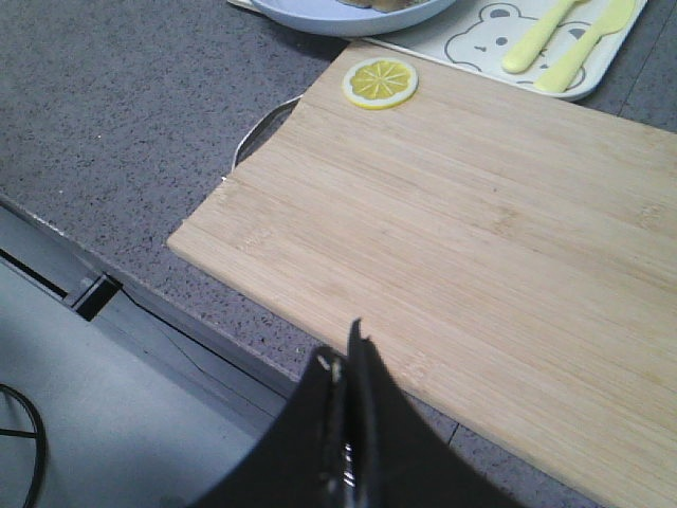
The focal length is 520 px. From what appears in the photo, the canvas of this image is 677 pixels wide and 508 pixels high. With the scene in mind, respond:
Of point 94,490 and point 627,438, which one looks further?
point 94,490

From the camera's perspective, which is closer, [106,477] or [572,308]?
[572,308]

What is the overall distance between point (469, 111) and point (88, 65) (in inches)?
14.09

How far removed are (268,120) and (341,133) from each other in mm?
69

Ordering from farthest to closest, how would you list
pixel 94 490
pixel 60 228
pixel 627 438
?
pixel 94 490 → pixel 60 228 → pixel 627 438

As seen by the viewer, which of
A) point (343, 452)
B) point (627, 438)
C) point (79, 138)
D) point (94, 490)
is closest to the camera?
point (343, 452)

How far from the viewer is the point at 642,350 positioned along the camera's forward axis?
0.891 feet

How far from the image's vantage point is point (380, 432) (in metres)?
0.078

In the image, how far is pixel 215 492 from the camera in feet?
0.211

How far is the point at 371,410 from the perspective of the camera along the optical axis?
0.085m

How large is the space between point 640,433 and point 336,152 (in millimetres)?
246

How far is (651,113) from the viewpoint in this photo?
0.383m

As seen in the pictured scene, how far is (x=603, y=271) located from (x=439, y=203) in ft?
0.337

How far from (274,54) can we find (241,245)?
217 millimetres

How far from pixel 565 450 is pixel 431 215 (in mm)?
152

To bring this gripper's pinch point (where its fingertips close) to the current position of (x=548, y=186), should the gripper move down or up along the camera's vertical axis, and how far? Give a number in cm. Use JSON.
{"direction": "up", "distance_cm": 6.7}

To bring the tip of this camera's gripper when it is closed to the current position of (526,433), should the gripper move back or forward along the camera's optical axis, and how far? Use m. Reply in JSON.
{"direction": "forward", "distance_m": 0.141}

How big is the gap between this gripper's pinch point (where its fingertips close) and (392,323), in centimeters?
18.4

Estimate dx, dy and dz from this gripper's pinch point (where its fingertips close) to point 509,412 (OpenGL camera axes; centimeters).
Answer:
(8.5, -5.4, -14.7)

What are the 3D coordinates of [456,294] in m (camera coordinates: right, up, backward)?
(0.070, -0.031, -0.302)

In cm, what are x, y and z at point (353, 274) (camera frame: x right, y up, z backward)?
(1.1, -2.0, -31.8)

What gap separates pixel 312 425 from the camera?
0.081 meters

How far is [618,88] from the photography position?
0.401 meters

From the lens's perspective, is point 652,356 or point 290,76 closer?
point 652,356

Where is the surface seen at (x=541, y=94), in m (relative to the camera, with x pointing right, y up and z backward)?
(0.150, 0.107, -0.383)

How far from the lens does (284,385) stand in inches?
13.08

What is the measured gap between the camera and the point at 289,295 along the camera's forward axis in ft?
1.037
